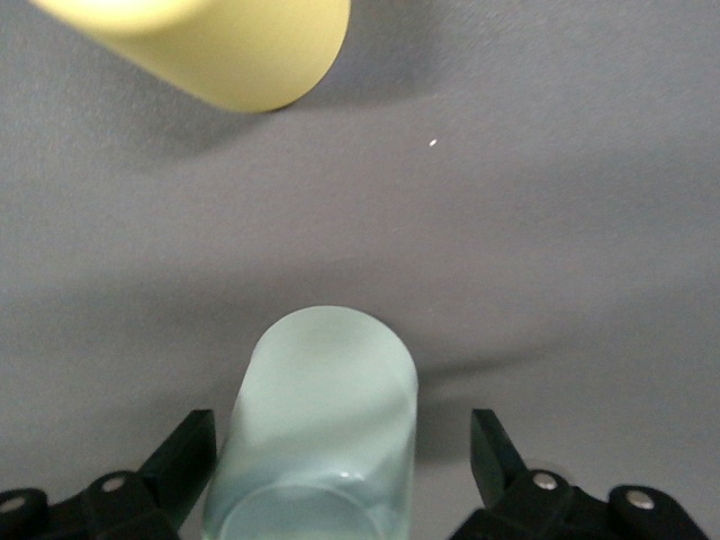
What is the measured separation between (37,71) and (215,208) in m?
0.080

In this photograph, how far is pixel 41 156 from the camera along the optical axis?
0.554 ft

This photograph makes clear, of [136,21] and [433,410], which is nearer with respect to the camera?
[136,21]

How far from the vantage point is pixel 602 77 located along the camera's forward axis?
0.161 metres

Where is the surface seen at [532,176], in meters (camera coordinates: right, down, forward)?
(0.067, -0.038, 0.171)

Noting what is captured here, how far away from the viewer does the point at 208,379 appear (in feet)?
0.640

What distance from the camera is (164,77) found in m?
0.121

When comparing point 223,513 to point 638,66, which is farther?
point 638,66

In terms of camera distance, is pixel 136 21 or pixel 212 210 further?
pixel 212 210

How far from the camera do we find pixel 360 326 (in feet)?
0.571

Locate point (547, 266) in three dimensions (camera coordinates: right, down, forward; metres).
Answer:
(0.077, -0.002, 0.180)

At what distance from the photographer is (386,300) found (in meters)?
0.185

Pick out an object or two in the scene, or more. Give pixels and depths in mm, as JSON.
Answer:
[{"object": "yellow cup", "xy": [214, 46], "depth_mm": 101}, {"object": "grey-green cup", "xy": [321, 428], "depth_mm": 118}]

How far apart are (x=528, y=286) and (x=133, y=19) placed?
16.1 cm

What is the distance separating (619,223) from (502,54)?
8.2 cm

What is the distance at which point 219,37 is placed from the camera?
9.7cm

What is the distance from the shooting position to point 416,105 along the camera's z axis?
0.164m

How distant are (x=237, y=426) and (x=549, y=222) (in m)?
0.139
